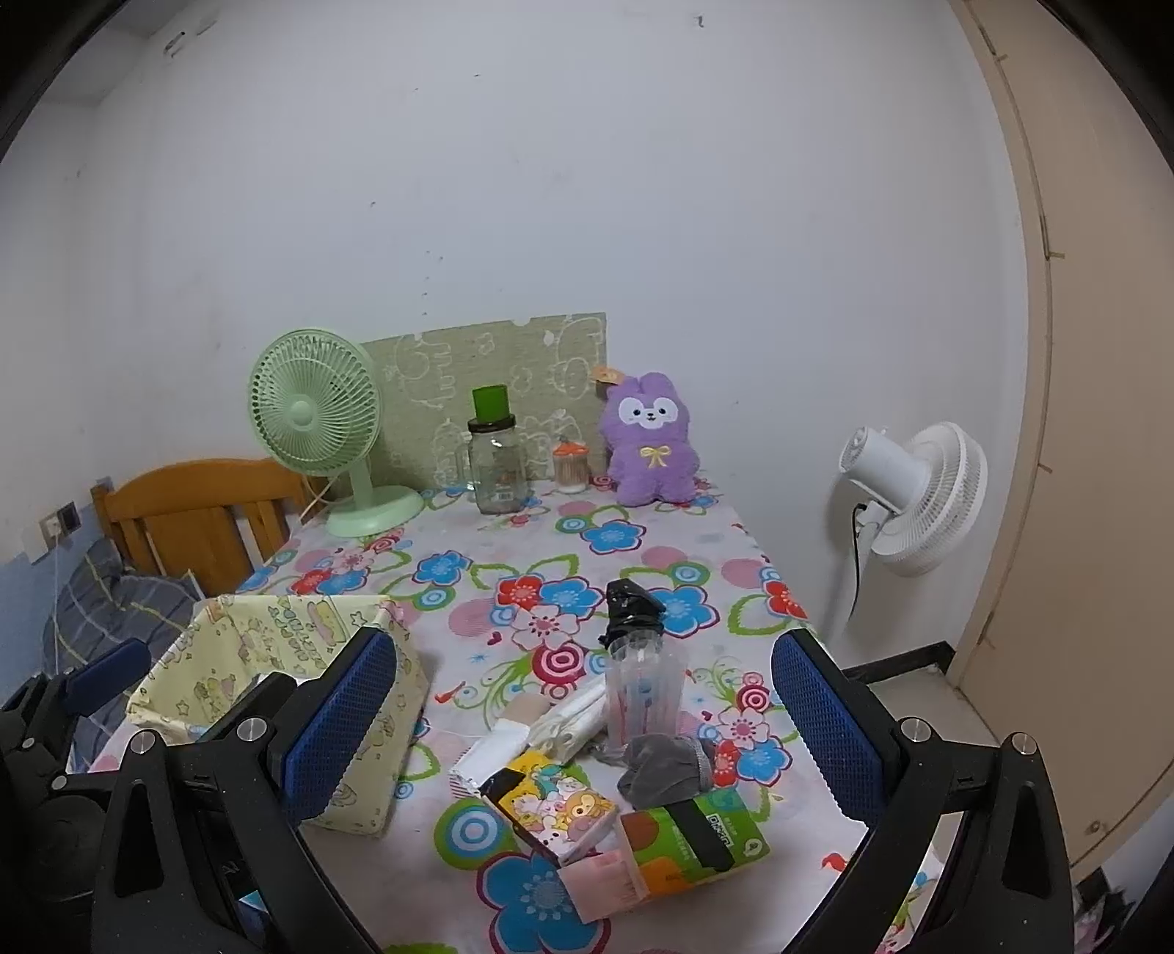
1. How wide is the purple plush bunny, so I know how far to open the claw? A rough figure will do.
12 centimetres or so.
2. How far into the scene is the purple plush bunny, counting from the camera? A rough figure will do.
It's 67 centimetres away.
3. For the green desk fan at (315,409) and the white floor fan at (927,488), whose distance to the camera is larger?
The white floor fan is farther.
